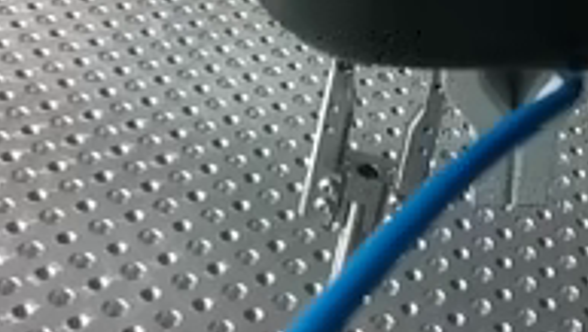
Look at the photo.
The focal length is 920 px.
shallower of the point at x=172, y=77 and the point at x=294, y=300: the point at x=294, y=300
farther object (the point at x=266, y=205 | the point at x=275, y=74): the point at x=275, y=74
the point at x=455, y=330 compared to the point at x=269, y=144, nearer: the point at x=455, y=330
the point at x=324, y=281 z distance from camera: 0.390 m
